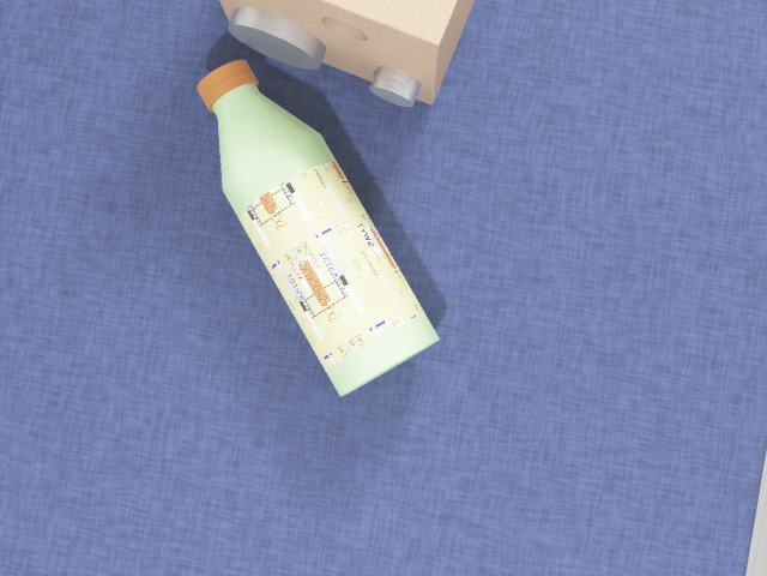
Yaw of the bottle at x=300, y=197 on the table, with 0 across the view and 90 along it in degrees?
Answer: 60°
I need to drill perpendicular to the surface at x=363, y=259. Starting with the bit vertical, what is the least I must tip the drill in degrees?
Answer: 32°
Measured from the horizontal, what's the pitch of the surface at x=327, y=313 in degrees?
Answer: 28°
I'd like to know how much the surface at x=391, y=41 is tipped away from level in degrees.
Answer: 90°
